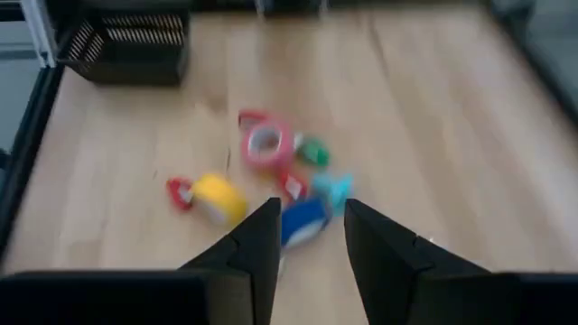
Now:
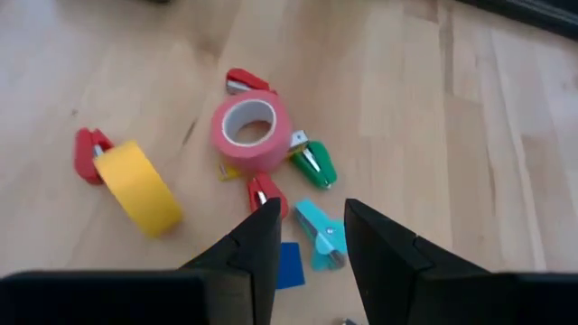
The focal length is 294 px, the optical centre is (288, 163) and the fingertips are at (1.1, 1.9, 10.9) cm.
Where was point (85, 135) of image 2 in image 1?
[172, 183]
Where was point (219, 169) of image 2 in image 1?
[256, 176]
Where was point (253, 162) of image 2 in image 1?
[275, 166]
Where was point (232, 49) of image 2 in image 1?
[234, 97]
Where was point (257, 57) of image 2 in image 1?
[252, 97]
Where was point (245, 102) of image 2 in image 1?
[258, 130]
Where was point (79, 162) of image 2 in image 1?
[175, 201]
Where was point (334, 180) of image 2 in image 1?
[328, 161]
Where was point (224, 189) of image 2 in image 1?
[263, 187]
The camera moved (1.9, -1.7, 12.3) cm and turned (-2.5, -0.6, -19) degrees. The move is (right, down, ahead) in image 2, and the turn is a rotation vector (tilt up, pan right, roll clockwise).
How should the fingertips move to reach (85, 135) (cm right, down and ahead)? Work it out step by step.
Same point in image 1: (172, 183)
Lens distortion: small
With the camera's turn undone = (172, 183) rotated by (2.5, 0.6, 19) degrees = (177, 132)
Shift in x = 177 - 85 = 92 px
Pixels from centre = 177 - 288 = -111 px
Depth = (focal length * move right - pixels from centre * move ahead) / shift = (294 * 1.9 - (-111) * 12.3) / 92 = (558.6 - (-1365.3)) / 92 = 1923.9 / 92 = 20.9 cm
Right of the camera: about -14.6 cm
Down from the camera: about -2.0 cm
From the fingertips = (right, down, depth) - fingertips = (-14.6, -2.0, 20.9) - (1.1, 1.9, 10.9) = (-15.7, -3.9, 10.0) cm
Would the fingertips close on that exact spot? no
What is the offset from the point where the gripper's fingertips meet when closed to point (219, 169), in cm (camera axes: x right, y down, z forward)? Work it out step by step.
Same point in image 1: (256, 176)
Lens distortion: small
With the camera's turn undone = (256, 176) rotated by (2.5, 0.6, 19) degrees = (259, 153)
Shift in x = 259 - 219 = 40 px
Pixels from centre = 259 - 288 = -29 px
Depth = (focal length * move right - pixels from centre * move ahead) / shift = (294 * 1.9 - (-29) * 12.3) / 40 = (558.6 - (-356.7)) / 40 = 915.3 / 40 = 22.9 cm
Right of the camera = (x - centre x) * depth / focal length = (219 - 288) * 22.9 / 294 = -5.4 cm
Down from the camera = (y - centre y) * depth / focal length = (169 - 163) * 22.9 / 294 = 0.5 cm
From the fingertips = (right, down, depth) - fingertips = (-5.4, 0.5, 22.9) - (1.1, 1.9, 10.9) = (-6.5, -1.4, 12.0) cm
Would the fingertips close on that exact spot? no
